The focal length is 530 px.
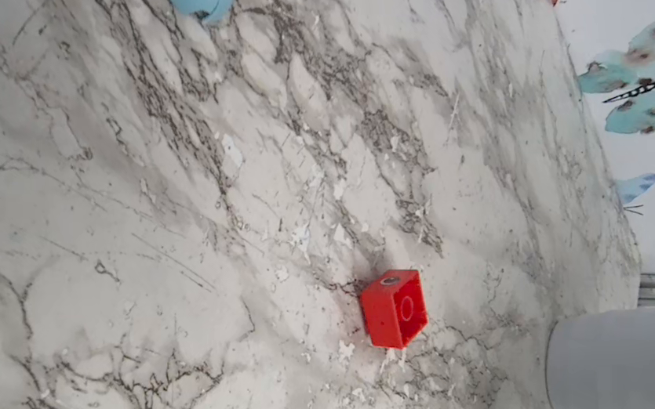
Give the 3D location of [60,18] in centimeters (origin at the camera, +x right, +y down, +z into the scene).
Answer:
(-9.2, -6.1, 17.5)

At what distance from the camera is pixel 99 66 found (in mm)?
186

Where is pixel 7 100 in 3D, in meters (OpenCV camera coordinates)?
(-0.103, -0.032, 0.157)

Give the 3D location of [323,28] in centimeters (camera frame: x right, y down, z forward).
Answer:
(-0.5, -8.6, 30.0)

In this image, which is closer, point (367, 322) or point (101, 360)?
point (101, 360)

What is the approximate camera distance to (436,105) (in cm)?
40.1

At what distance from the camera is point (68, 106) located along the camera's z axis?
17.4 cm

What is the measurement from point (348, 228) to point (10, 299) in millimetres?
193

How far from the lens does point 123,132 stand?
19.2 cm

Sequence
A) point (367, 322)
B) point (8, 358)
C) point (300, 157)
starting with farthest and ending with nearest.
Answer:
1. point (367, 322)
2. point (300, 157)
3. point (8, 358)

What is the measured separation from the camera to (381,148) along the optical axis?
0.339 metres

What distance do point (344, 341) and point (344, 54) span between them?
14.9cm

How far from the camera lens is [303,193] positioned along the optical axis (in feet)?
0.906

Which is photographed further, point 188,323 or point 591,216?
point 591,216

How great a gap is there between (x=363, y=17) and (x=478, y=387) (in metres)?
0.271

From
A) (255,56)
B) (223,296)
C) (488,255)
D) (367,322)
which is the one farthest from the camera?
(488,255)

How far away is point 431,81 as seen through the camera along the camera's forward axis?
395 mm

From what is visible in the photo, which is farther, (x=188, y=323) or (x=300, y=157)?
(x=300, y=157)

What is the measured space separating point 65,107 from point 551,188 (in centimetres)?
51.3

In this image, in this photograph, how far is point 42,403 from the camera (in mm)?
156

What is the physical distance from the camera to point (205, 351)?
0.216m

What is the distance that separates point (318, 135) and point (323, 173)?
1.9 cm

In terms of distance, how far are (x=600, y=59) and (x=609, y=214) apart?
0.654ft
